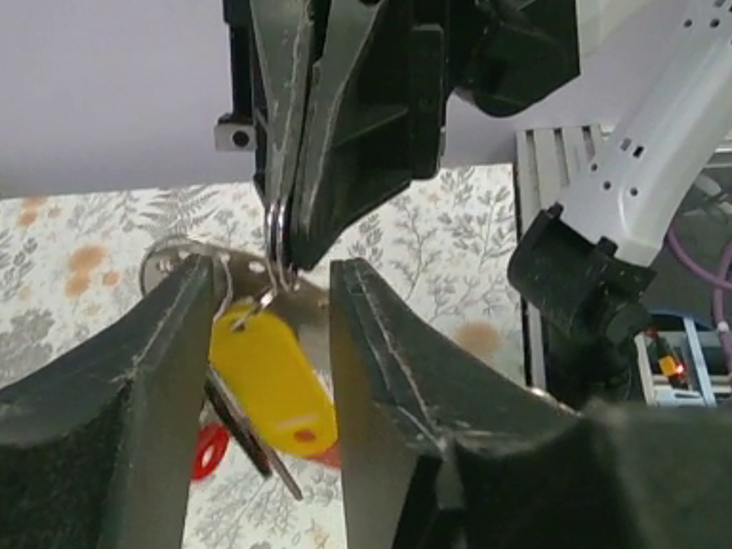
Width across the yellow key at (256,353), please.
1.9 cm
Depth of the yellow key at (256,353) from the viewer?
17.3 cm
